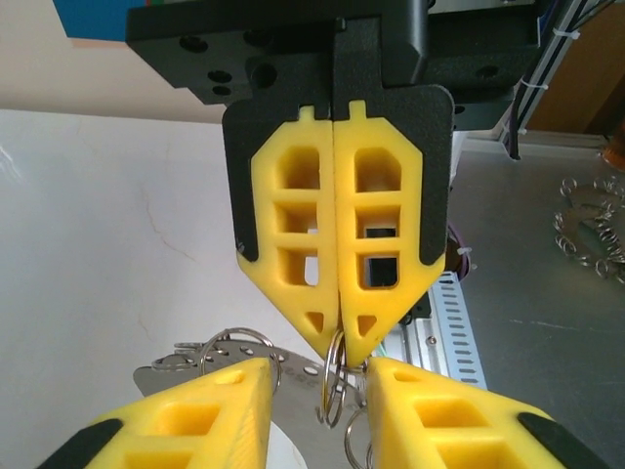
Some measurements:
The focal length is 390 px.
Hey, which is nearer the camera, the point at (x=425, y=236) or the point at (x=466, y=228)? the point at (x=425, y=236)
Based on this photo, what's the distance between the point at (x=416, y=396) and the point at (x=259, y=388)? roughly 31 millimeters
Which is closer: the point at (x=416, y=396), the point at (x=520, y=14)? the point at (x=416, y=396)
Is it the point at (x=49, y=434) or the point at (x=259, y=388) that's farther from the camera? the point at (x=49, y=434)
